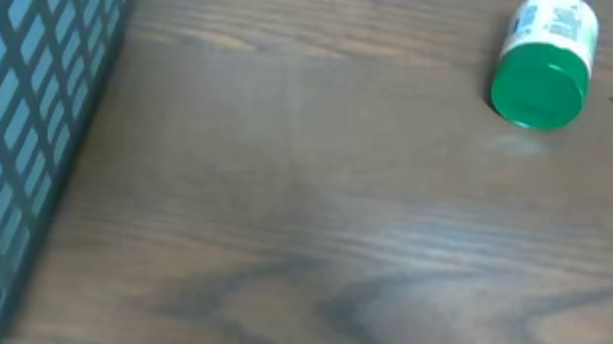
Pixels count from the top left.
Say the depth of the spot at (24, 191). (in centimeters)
35.2

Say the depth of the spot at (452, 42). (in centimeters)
53.5

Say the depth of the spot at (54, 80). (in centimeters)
36.7

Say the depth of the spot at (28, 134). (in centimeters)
34.0

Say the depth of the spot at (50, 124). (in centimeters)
37.2

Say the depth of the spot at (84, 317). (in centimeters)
39.1

